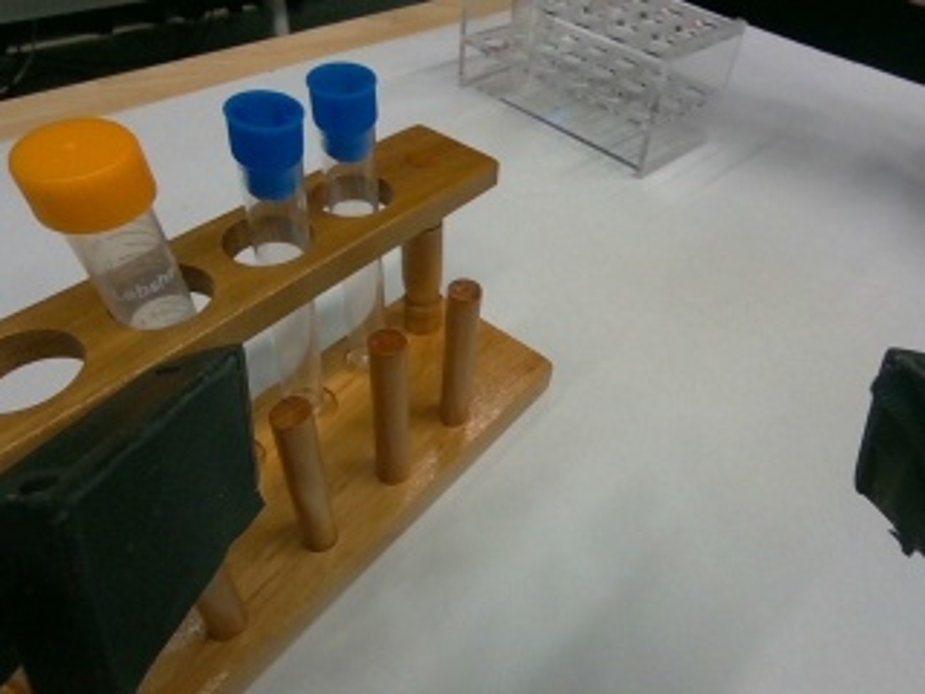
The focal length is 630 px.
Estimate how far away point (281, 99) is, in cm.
13.6
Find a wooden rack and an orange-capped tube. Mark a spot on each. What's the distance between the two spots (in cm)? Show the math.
Wooden rack: at (435, 172), depth ≈ 19.0 cm
Orange-capped tube: at (76, 166), depth ≈ 10.6 cm
Offset across the image ≈ 5.7 cm
Depth offset = 19.0 - 10.6 = 8.4 cm
Distance = √(offset across the image² + depth offset²) = √(5.7² + 8.4²) = 10.2 cm
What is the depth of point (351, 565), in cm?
17.8
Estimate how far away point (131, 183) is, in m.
0.111
